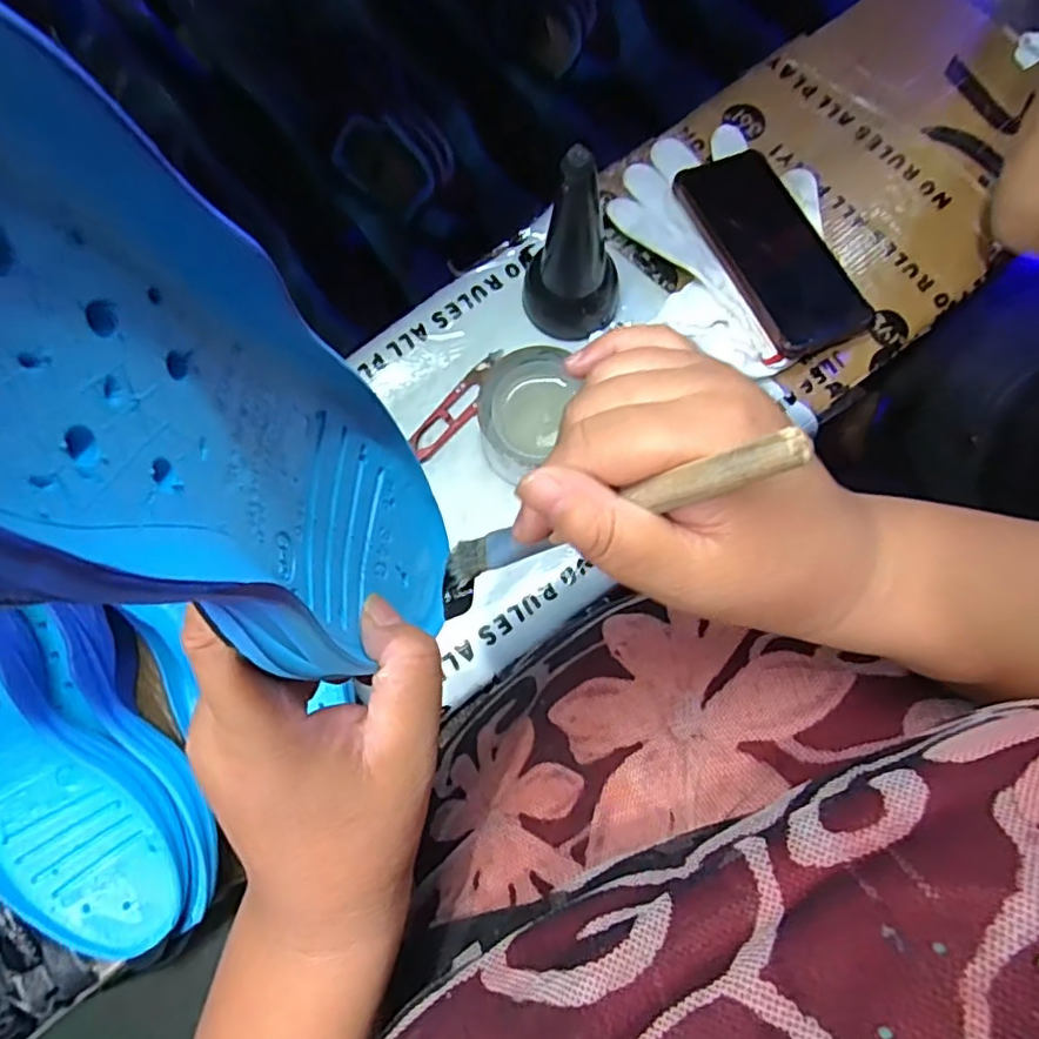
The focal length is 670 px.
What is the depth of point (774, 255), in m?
0.483
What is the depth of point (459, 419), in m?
0.475
